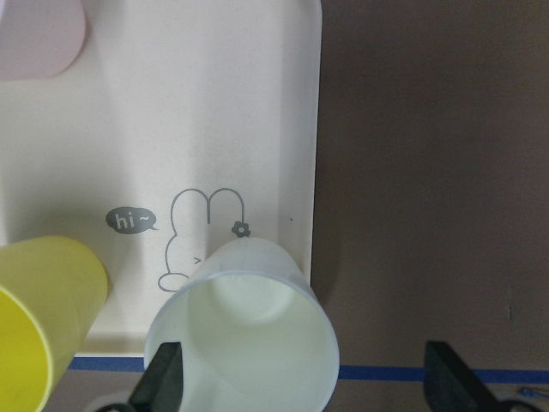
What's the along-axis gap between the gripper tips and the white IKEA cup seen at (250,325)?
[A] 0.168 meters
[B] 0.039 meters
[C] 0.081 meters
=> [C] 0.081 meters
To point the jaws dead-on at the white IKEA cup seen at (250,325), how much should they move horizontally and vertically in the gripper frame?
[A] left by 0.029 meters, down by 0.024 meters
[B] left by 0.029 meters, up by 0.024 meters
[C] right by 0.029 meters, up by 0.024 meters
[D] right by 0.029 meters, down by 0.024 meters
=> [A] left by 0.029 meters, down by 0.024 meters
